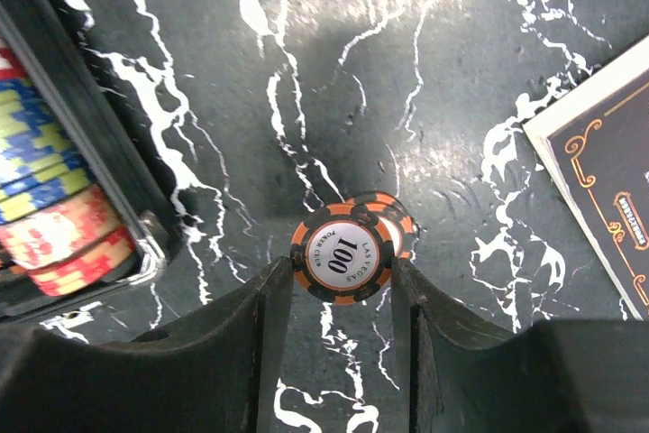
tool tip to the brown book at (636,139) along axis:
2.0 inches
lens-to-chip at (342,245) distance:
5.6 inches
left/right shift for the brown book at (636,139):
right by 5.1 inches
